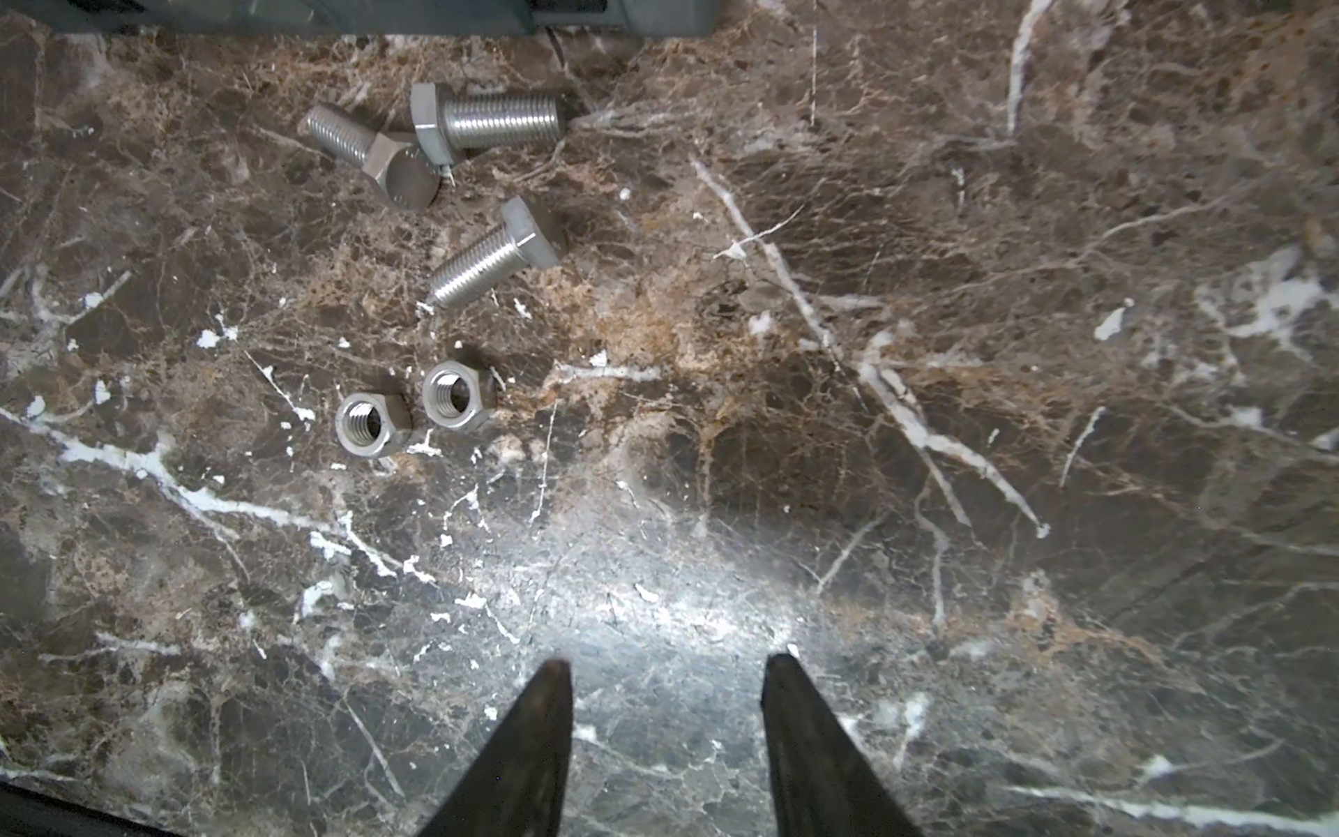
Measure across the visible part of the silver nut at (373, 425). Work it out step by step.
Actual size: about 2.8 cm
Edge pixels: (335, 425), (411, 425)
Apparent size = 411 - 335 = 76 px
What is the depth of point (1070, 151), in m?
0.155
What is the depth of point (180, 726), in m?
0.218
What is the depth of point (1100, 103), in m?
0.153
